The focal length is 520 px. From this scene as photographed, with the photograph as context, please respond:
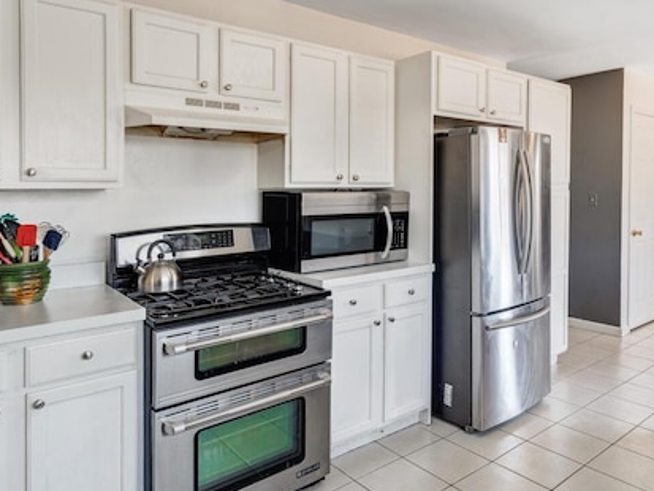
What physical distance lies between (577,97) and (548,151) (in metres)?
2.01

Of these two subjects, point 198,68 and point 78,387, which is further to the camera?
point 198,68

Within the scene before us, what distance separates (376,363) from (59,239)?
158cm

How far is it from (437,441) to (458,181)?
4.62 feet

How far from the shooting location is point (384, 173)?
3034mm

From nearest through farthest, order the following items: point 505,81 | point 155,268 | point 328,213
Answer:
point 155,268, point 328,213, point 505,81

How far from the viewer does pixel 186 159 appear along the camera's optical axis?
2.65 metres

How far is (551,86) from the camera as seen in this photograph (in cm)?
359

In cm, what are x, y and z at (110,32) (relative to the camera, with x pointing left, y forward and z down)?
(87, 210, -86)

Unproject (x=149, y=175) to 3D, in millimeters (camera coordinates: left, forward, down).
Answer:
(846, 2547, -344)

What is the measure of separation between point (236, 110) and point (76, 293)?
104 centimetres

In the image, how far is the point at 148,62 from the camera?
7.23 ft

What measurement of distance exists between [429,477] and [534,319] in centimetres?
112

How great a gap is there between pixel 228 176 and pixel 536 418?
224cm

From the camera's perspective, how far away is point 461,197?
9.31 feet

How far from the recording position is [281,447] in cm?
230

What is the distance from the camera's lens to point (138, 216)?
2.53m

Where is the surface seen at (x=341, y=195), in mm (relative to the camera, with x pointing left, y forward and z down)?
(-80, 2758, -268)

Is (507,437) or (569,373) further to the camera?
(569,373)

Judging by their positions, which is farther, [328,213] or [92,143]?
[328,213]

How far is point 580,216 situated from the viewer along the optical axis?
15.4 ft

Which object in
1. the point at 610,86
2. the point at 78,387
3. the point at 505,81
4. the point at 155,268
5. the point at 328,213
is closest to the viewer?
the point at 78,387

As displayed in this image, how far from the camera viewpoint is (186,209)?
266 centimetres
